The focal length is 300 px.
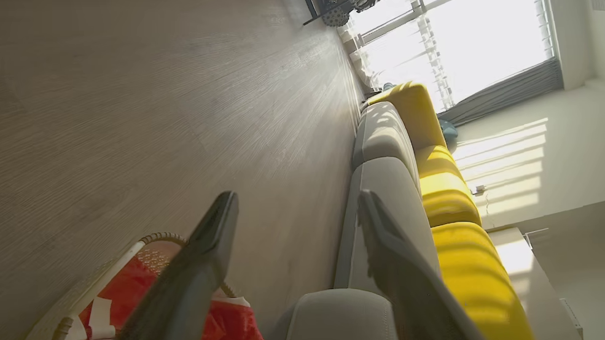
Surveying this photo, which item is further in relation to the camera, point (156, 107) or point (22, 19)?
point (156, 107)

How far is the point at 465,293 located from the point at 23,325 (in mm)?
1641

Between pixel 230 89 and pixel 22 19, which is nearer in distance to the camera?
pixel 22 19

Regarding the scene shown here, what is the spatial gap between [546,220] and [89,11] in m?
2.78

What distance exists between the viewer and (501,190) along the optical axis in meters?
2.51

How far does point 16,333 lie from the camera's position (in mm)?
365

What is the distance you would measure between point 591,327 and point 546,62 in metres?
3.16

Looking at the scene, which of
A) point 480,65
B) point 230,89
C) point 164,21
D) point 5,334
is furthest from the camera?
point 480,65

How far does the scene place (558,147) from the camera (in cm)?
270.1

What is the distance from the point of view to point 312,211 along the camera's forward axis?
4.161ft

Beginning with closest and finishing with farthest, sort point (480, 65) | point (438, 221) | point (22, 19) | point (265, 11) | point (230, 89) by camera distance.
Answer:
1. point (22, 19)
2. point (230, 89)
3. point (265, 11)
4. point (438, 221)
5. point (480, 65)

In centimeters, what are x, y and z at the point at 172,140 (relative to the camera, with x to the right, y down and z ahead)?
(-30.8, -6.9, 71.0)

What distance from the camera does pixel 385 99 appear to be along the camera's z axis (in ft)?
9.88

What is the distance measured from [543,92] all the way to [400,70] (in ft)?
5.87

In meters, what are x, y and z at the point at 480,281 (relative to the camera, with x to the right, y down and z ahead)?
(0.906, 0.570, 1.508)

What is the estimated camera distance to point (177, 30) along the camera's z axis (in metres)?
0.86

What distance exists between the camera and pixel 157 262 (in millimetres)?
466

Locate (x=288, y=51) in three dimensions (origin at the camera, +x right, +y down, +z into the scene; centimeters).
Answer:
(-8.3, -67.9, 169.3)

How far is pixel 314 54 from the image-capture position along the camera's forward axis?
7.197 feet

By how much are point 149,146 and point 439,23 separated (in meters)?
3.91

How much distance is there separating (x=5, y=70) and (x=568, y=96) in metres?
4.74

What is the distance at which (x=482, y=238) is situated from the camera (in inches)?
71.22
